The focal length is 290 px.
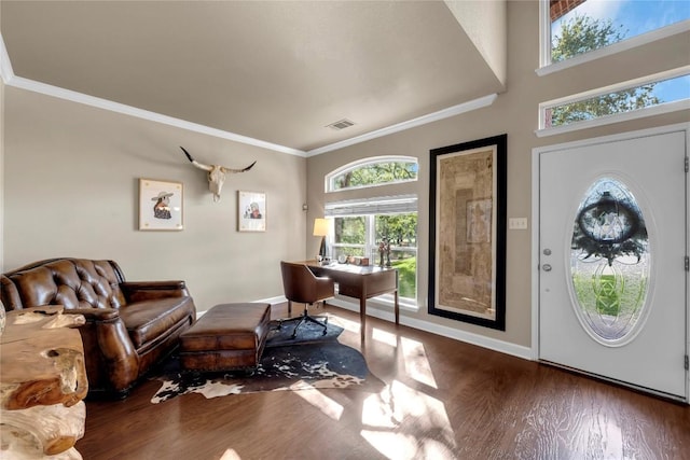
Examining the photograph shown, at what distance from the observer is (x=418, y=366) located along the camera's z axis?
2.66m

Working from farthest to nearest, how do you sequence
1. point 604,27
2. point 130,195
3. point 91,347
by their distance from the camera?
1. point 130,195
2. point 604,27
3. point 91,347

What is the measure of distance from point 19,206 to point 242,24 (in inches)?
111

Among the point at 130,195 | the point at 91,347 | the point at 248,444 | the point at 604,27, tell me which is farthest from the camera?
the point at 130,195

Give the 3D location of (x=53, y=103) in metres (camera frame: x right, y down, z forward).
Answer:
(-3.00, -1.30, 2.97)

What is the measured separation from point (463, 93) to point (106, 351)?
152 inches

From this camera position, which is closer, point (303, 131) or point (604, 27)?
point (604, 27)

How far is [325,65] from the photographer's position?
8.30ft

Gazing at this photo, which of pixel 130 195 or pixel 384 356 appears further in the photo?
pixel 130 195

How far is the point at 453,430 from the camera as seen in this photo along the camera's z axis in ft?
5.95

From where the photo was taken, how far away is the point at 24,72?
2.69m

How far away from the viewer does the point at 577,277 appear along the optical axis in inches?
103

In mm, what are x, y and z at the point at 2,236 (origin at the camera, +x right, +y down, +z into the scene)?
(-3227, 61, 2725)

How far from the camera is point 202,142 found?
4.03m

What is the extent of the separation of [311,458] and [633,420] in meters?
2.13

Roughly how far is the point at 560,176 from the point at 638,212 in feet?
2.06

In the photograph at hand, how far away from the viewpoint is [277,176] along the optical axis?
4.89 metres

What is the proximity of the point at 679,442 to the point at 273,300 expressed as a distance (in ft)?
14.6

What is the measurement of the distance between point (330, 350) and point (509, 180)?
8.36 feet

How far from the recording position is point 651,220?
225 cm

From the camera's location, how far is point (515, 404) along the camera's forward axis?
2080 millimetres

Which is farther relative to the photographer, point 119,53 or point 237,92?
point 237,92

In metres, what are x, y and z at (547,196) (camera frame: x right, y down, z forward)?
(1.93, -0.32, 2.75)
